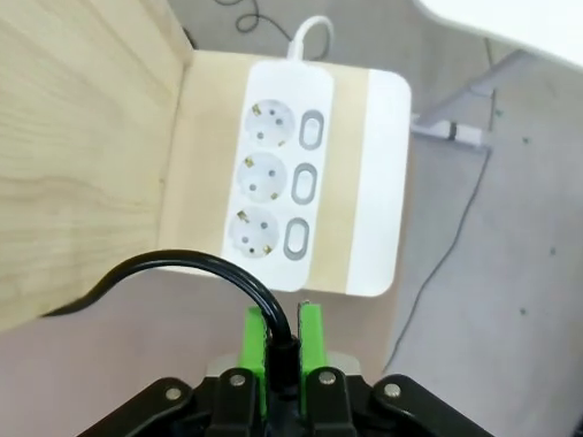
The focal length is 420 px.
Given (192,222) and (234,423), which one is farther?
(192,222)

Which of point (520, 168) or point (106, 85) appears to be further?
point (520, 168)

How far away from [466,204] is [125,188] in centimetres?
124.4

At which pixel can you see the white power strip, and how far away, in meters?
[278, 175], 0.314 meters

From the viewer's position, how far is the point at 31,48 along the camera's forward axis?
5.17 inches

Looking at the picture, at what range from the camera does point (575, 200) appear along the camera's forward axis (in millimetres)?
1311

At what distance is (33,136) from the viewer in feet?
0.482

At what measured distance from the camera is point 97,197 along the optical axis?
221mm

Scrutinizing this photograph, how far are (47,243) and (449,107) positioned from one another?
3.406 ft

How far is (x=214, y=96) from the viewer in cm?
35.6

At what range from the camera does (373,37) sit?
1.280 meters

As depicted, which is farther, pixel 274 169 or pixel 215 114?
pixel 215 114

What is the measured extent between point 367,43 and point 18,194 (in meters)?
1.321

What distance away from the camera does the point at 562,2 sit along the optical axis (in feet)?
1.394

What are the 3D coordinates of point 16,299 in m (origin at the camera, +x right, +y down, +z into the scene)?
(-0.116, 0.035, 0.147)

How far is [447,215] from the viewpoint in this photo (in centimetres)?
129.8

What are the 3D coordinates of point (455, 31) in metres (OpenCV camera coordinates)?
(0.584, -0.654, 1.290)

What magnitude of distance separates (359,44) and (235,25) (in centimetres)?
41.3

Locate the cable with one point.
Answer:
(193, 265)
